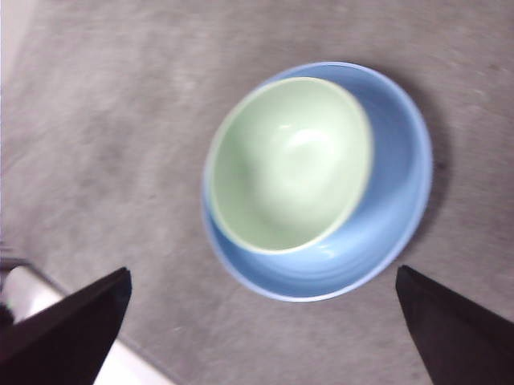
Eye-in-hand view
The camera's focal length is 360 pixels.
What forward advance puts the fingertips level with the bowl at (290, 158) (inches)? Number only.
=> 8.6
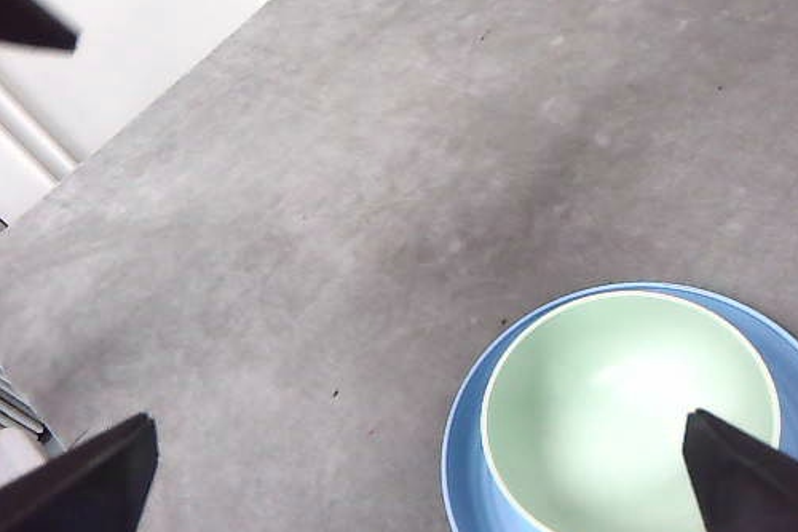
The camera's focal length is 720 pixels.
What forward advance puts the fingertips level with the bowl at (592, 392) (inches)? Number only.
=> 9.9
